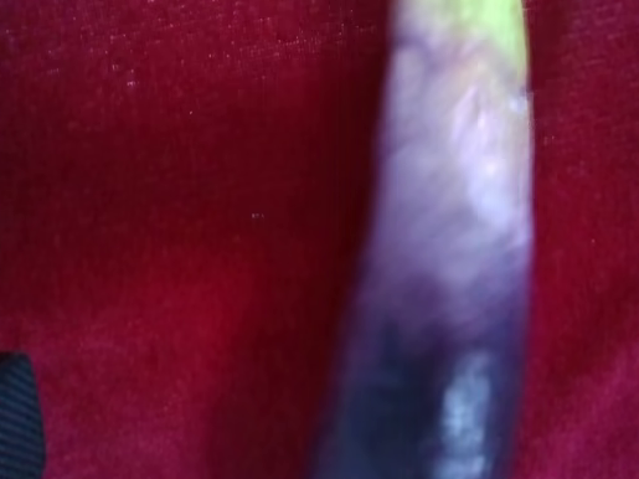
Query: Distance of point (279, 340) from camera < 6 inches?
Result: nope
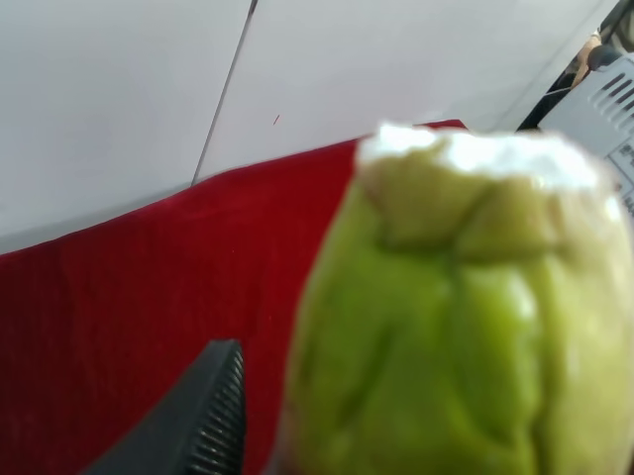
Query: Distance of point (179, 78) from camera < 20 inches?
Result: yep
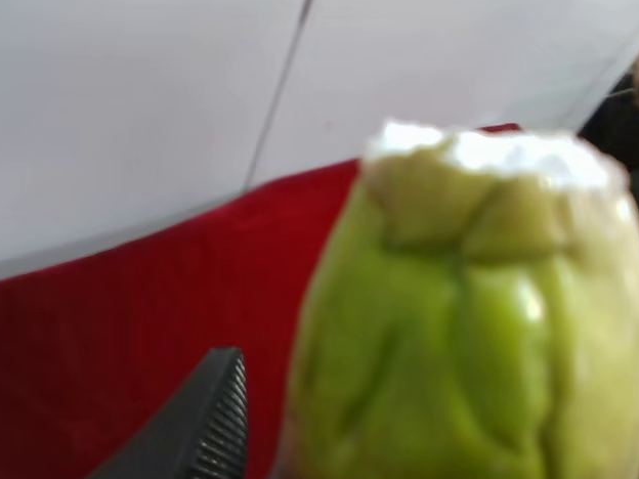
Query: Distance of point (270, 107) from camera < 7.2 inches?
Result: nope
